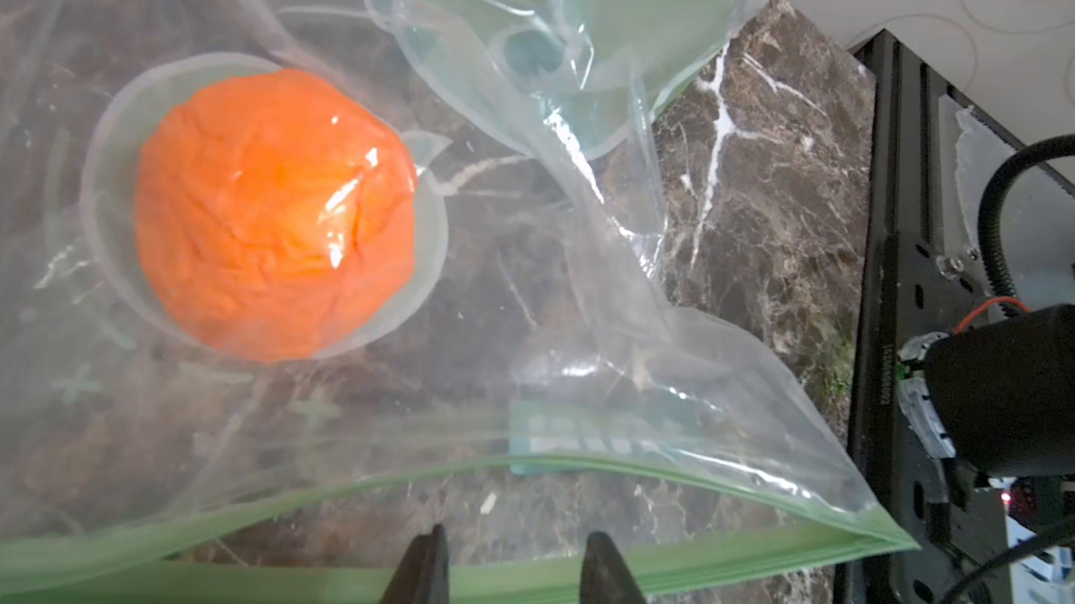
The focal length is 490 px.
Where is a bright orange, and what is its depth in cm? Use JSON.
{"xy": [275, 180], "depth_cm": 11.1}
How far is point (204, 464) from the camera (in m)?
0.138
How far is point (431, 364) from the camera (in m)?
0.172
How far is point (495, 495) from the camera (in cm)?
16.3
